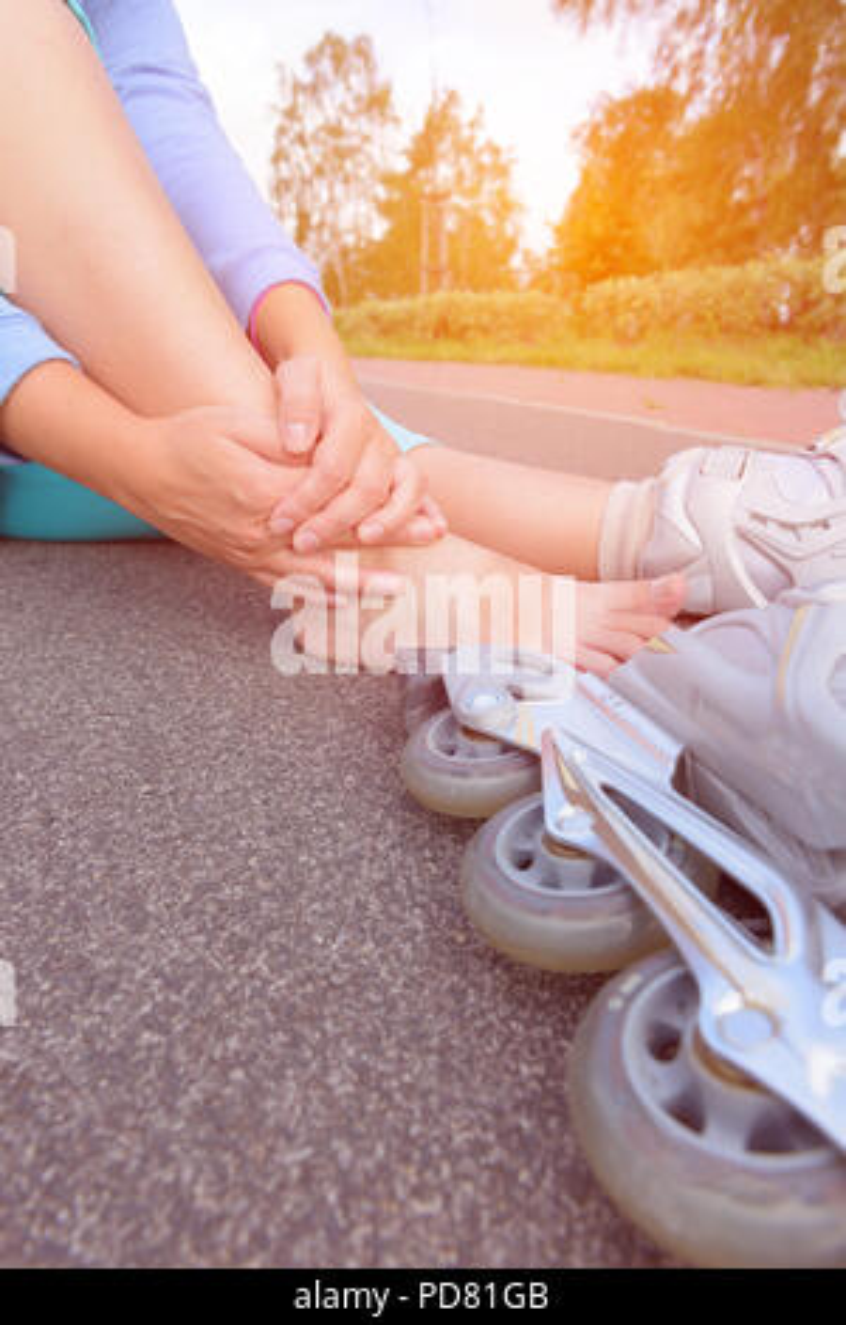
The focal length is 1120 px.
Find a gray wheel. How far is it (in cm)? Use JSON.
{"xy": [559, 895], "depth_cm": 41.3}
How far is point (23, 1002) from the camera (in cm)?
41.5
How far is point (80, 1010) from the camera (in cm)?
41.1
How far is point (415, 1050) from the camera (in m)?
0.398
